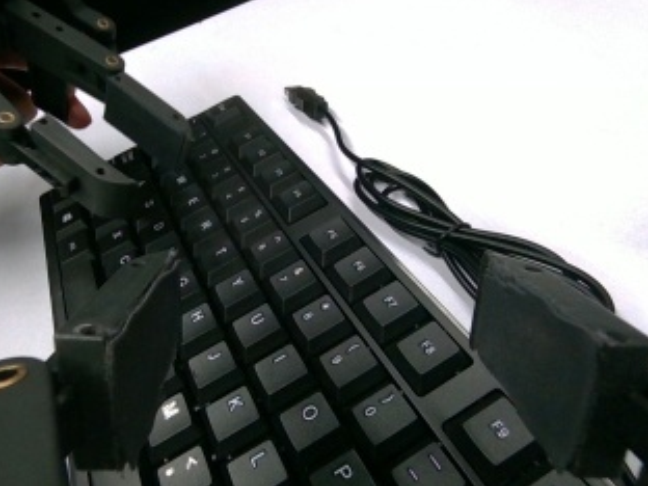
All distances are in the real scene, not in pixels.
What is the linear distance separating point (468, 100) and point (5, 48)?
0.745 ft

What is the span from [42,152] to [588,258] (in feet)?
0.668

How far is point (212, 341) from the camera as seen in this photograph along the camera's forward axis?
15.4 cm

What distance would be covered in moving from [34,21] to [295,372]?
0.174m

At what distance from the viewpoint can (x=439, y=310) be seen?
0.148 meters

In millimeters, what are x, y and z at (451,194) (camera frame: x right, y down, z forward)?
(57, -22, 209)

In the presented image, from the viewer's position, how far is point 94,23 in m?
0.189

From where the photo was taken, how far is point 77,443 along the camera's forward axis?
64 millimetres

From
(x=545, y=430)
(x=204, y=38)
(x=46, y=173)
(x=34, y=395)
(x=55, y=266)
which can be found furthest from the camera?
(x=204, y=38)

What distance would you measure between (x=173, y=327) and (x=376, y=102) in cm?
21.4

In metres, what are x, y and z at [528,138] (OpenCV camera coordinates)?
(0.097, -0.050, 0.226)

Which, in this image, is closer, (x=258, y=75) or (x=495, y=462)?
(x=495, y=462)

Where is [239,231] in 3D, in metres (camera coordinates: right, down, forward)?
(-0.035, -0.005, 0.184)

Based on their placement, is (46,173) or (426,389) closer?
(426,389)

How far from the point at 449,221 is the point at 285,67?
0.628 ft

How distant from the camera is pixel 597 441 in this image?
68 mm

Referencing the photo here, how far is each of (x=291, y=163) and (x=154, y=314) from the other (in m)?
0.142

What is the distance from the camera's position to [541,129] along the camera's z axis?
0.749 feet

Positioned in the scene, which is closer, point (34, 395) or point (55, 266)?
point (34, 395)

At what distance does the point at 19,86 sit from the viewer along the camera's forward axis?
0.205 meters

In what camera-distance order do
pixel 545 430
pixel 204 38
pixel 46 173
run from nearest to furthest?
pixel 545 430, pixel 46 173, pixel 204 38

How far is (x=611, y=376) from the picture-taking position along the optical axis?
6.5cm

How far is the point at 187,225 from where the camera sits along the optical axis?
19.4 centimetres
